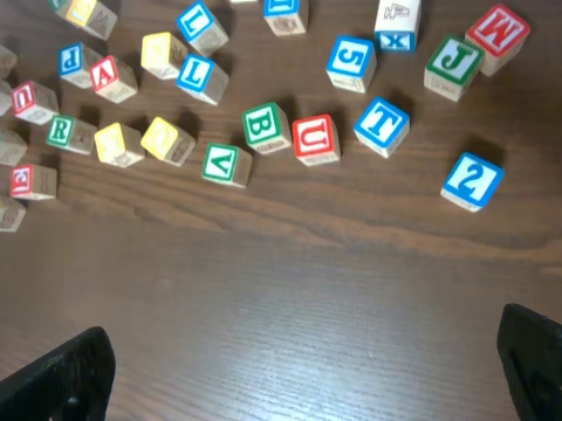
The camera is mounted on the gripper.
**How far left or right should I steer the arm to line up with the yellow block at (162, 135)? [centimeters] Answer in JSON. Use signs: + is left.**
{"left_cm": 11.6}

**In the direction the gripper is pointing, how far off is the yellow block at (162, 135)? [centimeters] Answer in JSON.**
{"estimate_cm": 25.8}

